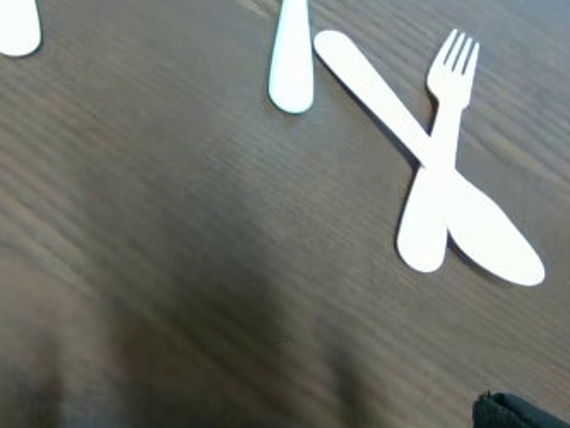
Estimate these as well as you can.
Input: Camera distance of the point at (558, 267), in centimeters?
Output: 28.4 centimeters
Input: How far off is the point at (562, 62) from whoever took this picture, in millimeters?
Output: 384 millimeters
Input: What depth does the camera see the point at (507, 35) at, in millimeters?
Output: 376 millimeters
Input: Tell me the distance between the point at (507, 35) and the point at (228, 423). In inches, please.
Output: 12.2 inches
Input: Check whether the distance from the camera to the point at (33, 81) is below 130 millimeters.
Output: no
